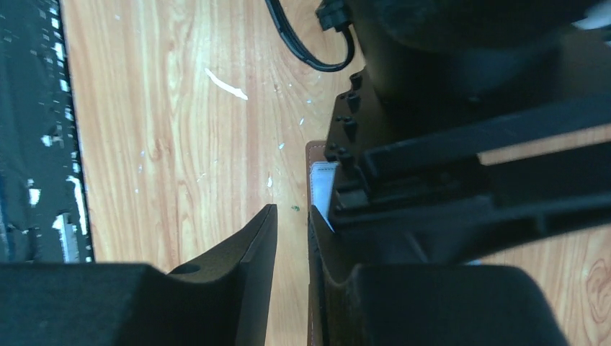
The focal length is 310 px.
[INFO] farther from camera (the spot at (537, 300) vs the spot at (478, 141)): the spot at (478, 141)
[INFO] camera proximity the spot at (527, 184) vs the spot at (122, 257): the spot at (527, 184)
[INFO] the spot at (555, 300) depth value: 21.2 cm
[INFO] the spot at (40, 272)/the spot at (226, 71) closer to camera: the spot at (40, 272)
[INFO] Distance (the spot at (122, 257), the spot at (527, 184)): 25.4 cm
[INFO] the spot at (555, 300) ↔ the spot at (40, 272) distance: 28.1 cm
